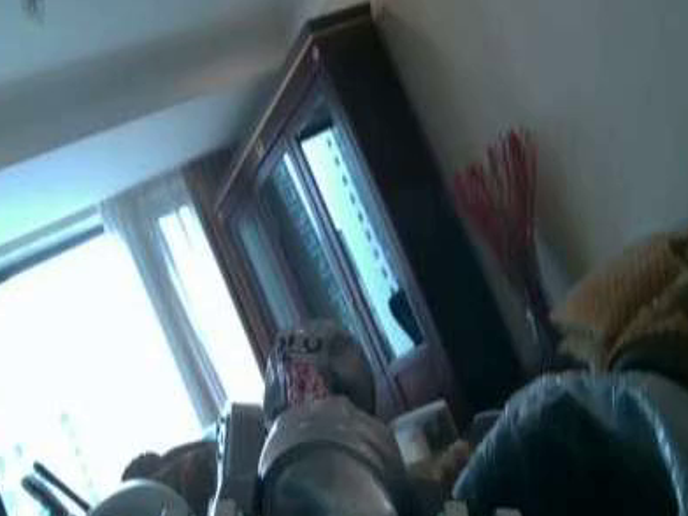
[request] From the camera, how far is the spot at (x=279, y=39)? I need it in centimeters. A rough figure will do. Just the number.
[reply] 364
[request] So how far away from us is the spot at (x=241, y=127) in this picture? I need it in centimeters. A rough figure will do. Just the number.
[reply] 403
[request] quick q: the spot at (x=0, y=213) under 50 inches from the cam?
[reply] no
